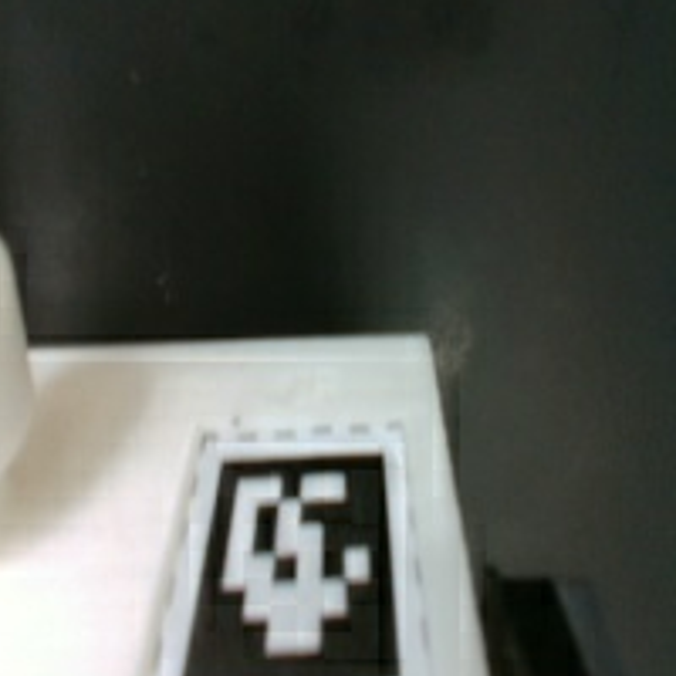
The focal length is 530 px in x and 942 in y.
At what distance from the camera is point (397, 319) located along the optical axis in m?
0.14

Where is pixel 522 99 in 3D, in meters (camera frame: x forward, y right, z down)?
(0.120, 0.042, -0.031)

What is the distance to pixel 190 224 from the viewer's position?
129mm

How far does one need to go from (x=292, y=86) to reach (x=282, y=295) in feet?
0.10

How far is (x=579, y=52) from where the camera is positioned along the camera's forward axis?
117mm

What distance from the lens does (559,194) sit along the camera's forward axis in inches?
4.96

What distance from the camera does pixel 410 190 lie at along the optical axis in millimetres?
126

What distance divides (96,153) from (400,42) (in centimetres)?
7.0

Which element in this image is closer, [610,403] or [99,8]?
[99,8]

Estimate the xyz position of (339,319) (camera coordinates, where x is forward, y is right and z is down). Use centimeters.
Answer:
(13.5, 0.0, -0.3)

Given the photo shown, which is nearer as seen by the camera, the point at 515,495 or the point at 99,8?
the point at 99,8

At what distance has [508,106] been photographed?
0.12 metres

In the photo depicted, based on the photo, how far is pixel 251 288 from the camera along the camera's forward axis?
13.3 cm

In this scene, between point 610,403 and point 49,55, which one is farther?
point 610,403

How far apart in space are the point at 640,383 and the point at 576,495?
0.080 feet

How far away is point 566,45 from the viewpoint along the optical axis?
117 millimetres

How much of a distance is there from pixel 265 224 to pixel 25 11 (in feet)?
0.18

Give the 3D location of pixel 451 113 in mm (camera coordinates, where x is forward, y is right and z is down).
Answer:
(121, 26, -29)

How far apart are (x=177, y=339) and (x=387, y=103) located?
6.2 cm

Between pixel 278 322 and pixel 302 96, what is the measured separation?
0.03 metres

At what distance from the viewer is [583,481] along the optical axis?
14.9 cm
